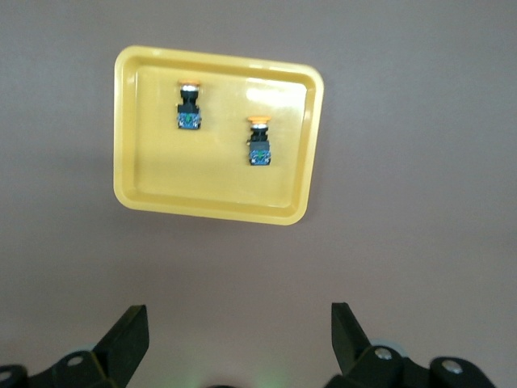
Align with the yellow tray at pixel <130, 162>: left or right?
Pretty sure it's left.
